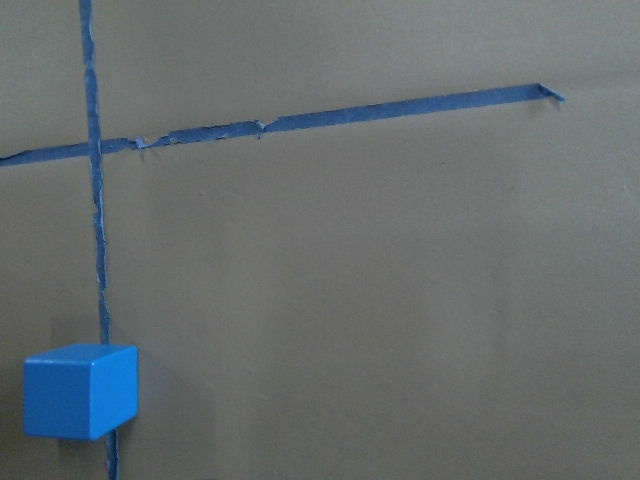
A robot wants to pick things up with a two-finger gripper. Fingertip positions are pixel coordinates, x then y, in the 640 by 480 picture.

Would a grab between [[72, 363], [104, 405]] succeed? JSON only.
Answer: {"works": false, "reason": "too_narrow"}

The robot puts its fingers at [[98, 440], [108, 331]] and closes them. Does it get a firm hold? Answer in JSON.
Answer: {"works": true}

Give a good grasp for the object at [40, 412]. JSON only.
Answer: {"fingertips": [[48, 336], [130, 434]]}

